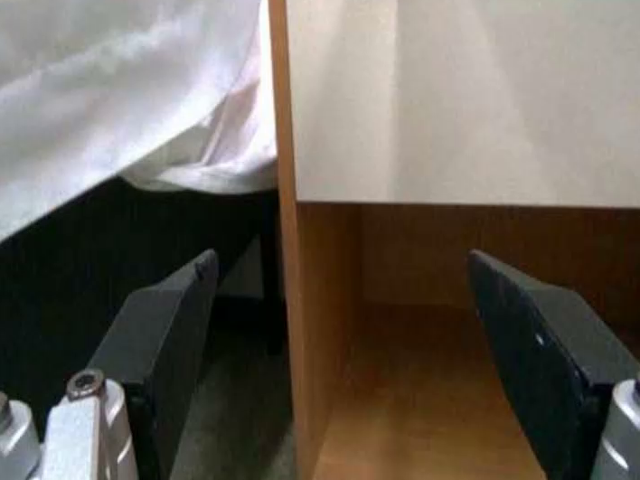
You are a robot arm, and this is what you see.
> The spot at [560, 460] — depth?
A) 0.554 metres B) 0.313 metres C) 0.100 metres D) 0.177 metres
C) 0.100 metres
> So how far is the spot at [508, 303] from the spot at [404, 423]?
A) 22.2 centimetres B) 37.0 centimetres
B) 37.0 centimetres
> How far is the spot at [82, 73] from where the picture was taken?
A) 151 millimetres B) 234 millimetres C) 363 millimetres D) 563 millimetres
A) 151 millimetres
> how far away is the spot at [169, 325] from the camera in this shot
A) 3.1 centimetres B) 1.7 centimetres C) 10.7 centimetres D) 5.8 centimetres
C) 10.7 centimetres
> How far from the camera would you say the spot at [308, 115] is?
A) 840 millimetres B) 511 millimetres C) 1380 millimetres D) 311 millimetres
D) 311 millimetres
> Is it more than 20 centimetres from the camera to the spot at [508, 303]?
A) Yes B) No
B) No
